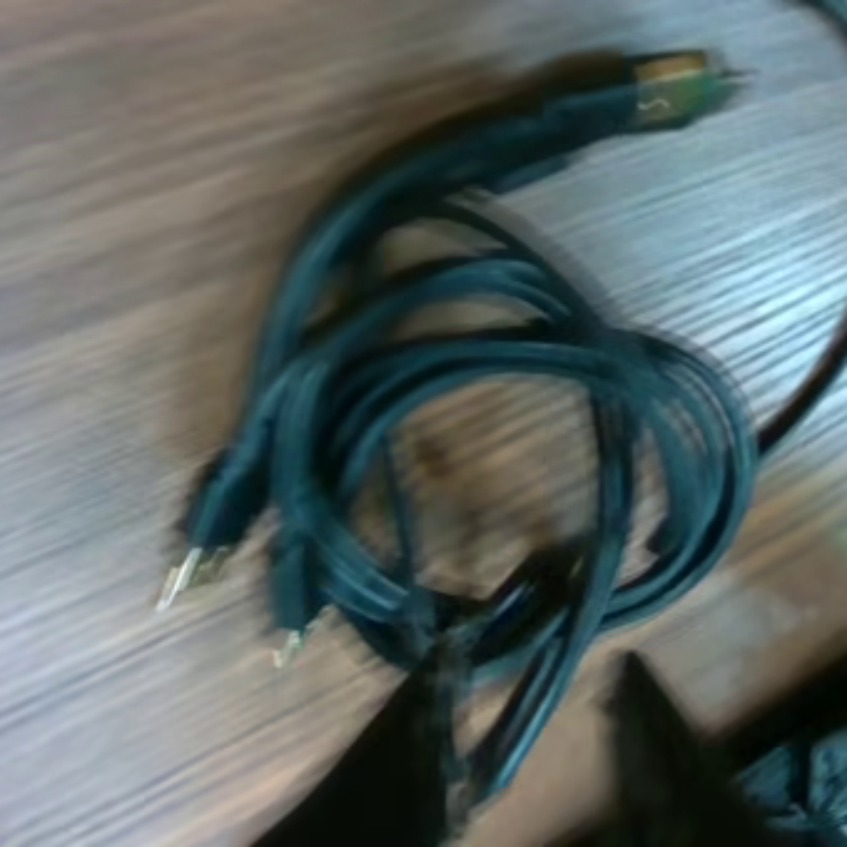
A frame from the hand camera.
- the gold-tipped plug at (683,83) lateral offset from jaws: Right: 3.3 centimetres.
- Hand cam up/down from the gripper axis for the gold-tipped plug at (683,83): Up.
